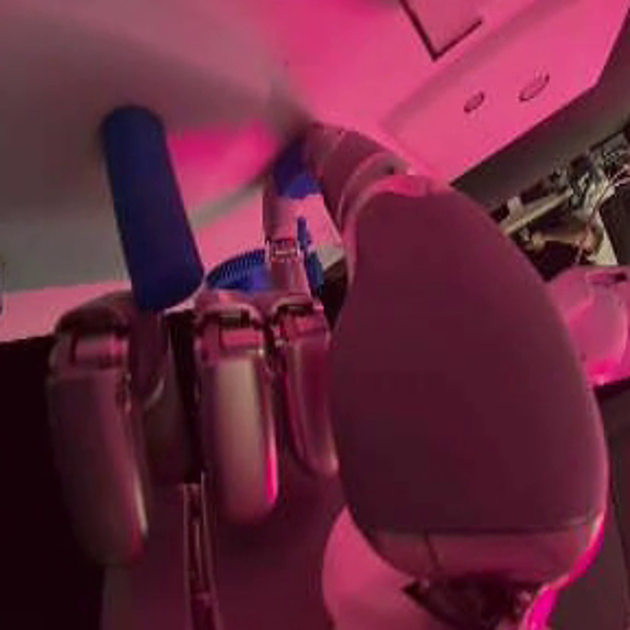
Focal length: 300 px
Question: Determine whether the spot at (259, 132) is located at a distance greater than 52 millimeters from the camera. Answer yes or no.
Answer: Yes.

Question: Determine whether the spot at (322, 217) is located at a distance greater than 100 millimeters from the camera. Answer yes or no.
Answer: Yes.

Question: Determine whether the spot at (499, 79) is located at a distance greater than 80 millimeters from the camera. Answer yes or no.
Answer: Yes.

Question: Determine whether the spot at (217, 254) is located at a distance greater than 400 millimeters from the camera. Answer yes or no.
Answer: No.

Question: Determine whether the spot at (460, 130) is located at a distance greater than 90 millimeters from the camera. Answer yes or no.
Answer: Yes.

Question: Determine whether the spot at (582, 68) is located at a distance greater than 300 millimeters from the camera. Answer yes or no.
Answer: No.

